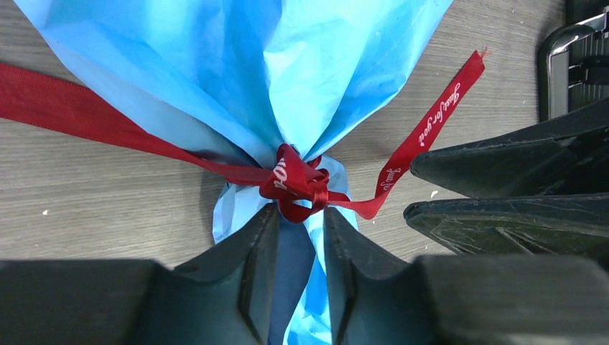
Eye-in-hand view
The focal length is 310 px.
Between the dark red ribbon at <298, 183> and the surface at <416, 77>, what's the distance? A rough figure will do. 0.20m or so.
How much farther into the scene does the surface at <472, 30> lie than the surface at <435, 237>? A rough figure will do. Estimated 0.15m.
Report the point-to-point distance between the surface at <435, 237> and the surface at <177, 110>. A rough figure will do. ~0.13m
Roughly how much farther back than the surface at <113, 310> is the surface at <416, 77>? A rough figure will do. About 0.24m further away.
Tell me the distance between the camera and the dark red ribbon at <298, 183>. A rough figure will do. I'd estimate 0.13m.
